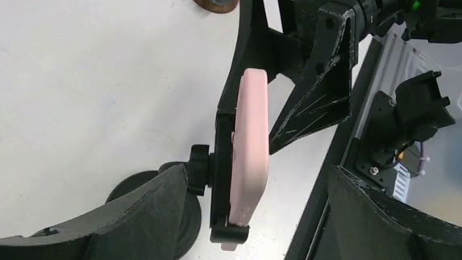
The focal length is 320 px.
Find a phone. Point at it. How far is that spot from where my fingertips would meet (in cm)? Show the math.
Where the fingertips would meet: at (256, 172), depth ~ 14.9 cm
Phone: at (250, 173), depth ~ 14.4 cm
Forward = object depth - fingertip depth = 14.4 - 14.9 = -0.5 cm
Right of the fingertips ~ -0.3 cm
Down from the fingertips ~ 0.0 cm
Straight-line distance = sqrt(forward**2 + right**2 + down**2) = sqrt((-0.5)**2 + (-0.3)**2 + 0.0**2) = 0.6 cm
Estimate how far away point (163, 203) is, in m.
0.116
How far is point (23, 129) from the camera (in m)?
0.356
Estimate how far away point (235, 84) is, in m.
0.298
